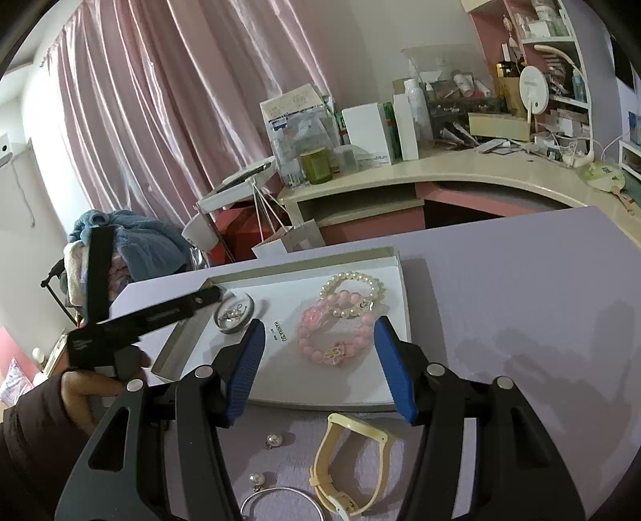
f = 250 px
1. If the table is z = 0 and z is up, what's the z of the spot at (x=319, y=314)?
Measured up from the table, the spot at (x=319, y=314) is at 1.6 centimeters.
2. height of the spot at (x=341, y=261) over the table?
Measured up from the table, the spot at (x=341, y=261) is at 1.9 centimeters.
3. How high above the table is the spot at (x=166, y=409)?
The spot at (x=166, y=409) is 14.4 centimeters above the table.
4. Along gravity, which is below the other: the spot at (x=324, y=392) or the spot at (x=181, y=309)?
Of the spot at (x=324, y=392) and the spot at (x=181, y=309), the spot at (x=324, y=392) is lower.
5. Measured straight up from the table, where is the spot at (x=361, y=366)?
Measured up from the table, the spot at (x=361, y=366) is at 0.0 centimeters.
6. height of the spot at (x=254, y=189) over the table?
The spot at (x=254, y=189) is 6.5 centimeters above the table.
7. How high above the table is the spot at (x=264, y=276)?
Relative to the table, the height of the spot at (x=264, y=276) is 1.7 centimeters.
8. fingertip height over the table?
The fingertips are 10.1 centimeters off the table.
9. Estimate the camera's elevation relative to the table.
The lens's height over the table is 19.9 centimeters.
